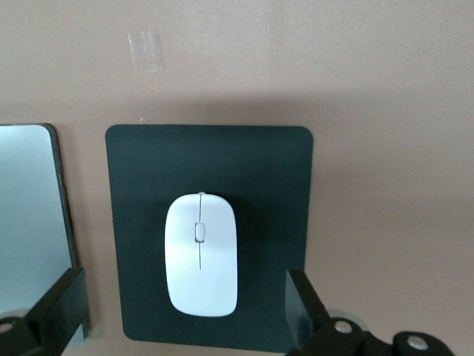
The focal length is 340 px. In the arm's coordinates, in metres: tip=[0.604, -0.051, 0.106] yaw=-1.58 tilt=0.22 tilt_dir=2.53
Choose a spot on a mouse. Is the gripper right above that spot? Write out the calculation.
Mouse: at (201, 255)
Where the gripper would land: (213, 187)
Offset right in the picture ≈ -0.008 m
Offset up in the picture ≈ -0.047 m
Picture right, in the arm's axes = (cos(yaw), sin(yaw)) = (cos(-1.58), sin(-1.58)) = (-0.009, -1.000)
Picture up, in the arm's axes = (-sin(yaw), cos(yaw)) = (1.000, -0.009)
Move = offset right · picture right + offset up · picture up = -0.008 · (-0.009, -1.000) + (-0.047) · (1.000, -0.009) = (-0.047, 0.008) m
Goal = tip + move = (0.604, -0.051) + (-0.047, 0.008) = (0.557, -0.043) m
Length of the move = √((-0.047)² + 0.008²) = 0.048 m
Lined up (within 0.02 m)? 0.048 ≥ 0.02, so no
